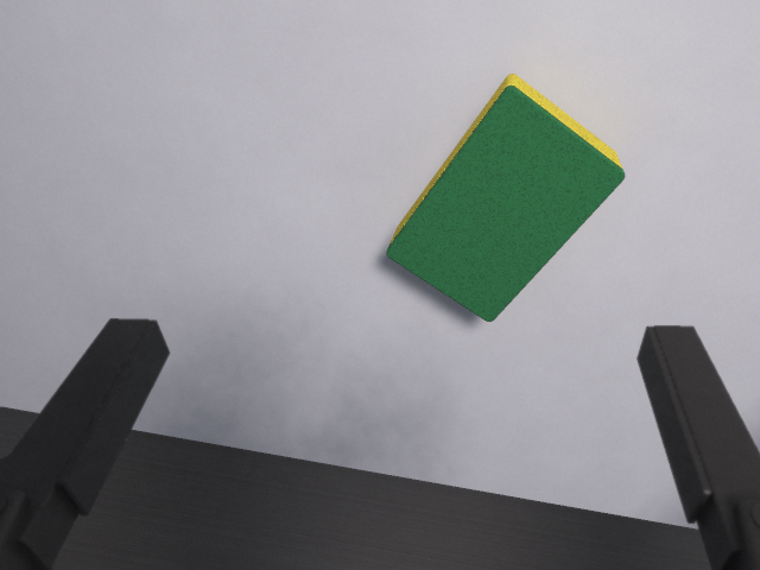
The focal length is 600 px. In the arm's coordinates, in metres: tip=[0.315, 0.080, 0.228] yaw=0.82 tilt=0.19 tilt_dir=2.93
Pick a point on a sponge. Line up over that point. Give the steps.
Sponge: pixel (505, 200)
Where the gripper would land: (479, 88)
Error right in the picture ≈ 0.017 m
Error up in the picture ≈ -0.048 m
Picture right, in the arm's axes = (cos(yaw), sin(yaw)) = (cos(0.82), sin(0.82)) = (0.682, 0.731)
Picture up, in the arm's axes = (-sin(yaw), cos(yaw)) = (-0.731, 0.682)
Move = error right × picture right + error up × picture up = 0.017 × (0.682, 0.731) + (-0.048) × (-0.731, 0.682) = (0.047, -0.020) m
Goal = tip + move = (0.315, 0.080) + (0.047, -0.020) = (0.362, 0.060) m
Distance to move = √(0.047² + (-0.020)²) = 0.051 m
Lined up already (within 0.02 m)? 0.051 ≥ 0.02, so no
